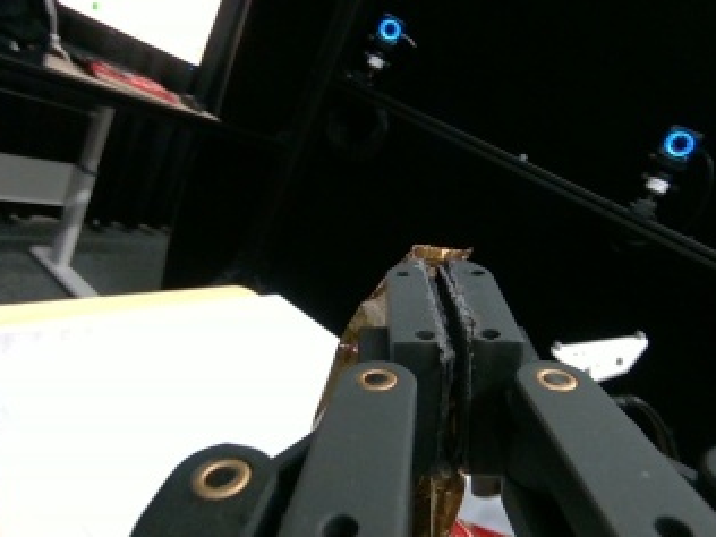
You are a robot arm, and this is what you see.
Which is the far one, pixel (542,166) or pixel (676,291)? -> Pixel (542,166)
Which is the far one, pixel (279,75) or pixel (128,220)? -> Pixel (128,220)
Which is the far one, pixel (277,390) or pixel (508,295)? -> Pixel (508,295)
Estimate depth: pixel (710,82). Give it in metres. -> Roughly 1.08 metres
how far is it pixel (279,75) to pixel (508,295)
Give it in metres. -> Roughly 0.94 metres
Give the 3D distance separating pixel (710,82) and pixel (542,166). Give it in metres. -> Roughly 0.41 metres
